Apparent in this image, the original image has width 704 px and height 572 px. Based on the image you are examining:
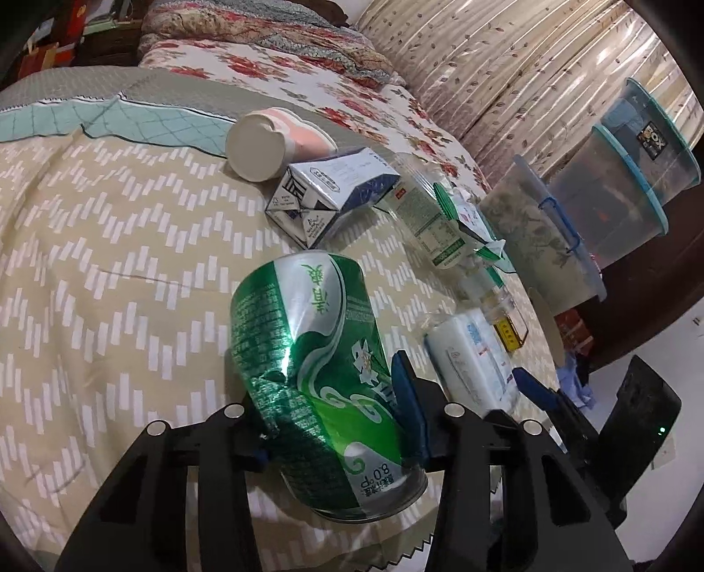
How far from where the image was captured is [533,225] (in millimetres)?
581

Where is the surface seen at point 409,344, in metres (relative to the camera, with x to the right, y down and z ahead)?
(0.048, 0.036, 0.196)

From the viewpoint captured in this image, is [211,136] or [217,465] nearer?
[217,465]

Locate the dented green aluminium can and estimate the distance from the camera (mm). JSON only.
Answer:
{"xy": [317, 361], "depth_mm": 86}

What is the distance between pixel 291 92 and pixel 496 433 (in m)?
0.806

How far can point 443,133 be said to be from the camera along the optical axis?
1.167 metres

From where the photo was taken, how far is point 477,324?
20.1 centimetres

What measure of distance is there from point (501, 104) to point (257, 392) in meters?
1.623

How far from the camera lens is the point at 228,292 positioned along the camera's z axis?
5.36 inches

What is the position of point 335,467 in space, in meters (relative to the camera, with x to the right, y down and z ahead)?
(-0.003, 0.052, 0.070)

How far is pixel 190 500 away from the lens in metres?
0.076

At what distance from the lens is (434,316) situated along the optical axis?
23.4 cm

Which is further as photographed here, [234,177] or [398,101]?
[398,101]

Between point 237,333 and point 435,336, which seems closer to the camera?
point 237,333

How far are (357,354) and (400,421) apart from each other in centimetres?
3.0

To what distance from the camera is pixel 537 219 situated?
0.569 m

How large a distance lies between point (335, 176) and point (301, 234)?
0.045m

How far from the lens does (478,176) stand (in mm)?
1104
